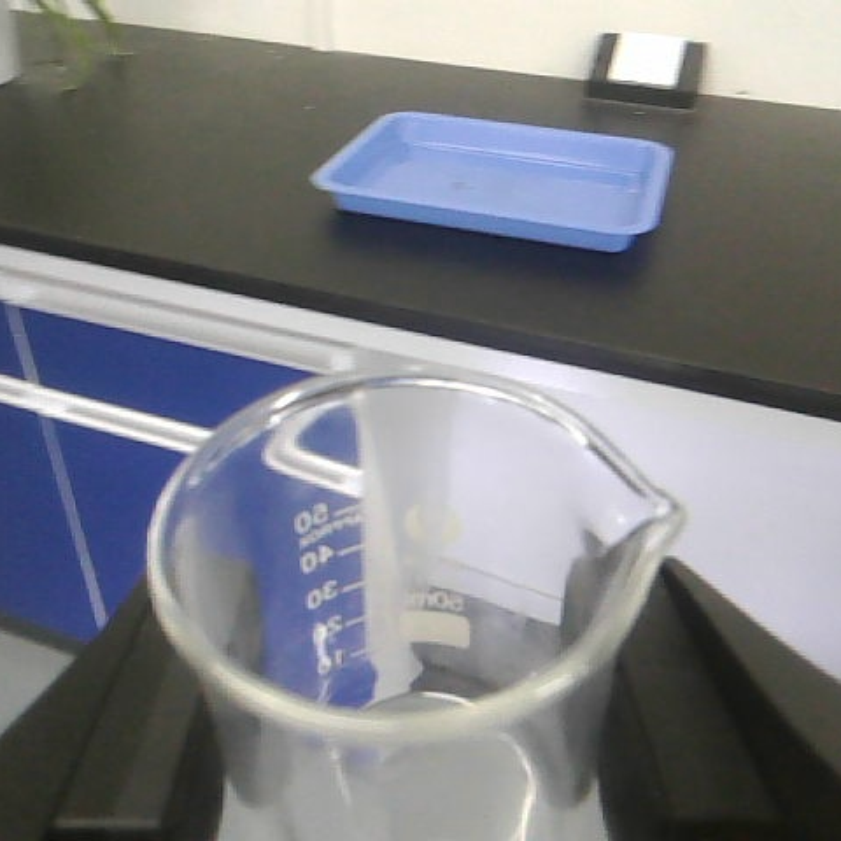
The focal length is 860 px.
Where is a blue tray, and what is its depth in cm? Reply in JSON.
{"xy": [500, 181], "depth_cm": 92.9}
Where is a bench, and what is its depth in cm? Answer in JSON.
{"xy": [834, 230], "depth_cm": 84.8}
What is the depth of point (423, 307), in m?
0.703
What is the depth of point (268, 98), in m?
1.143
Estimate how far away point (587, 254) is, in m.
0.791
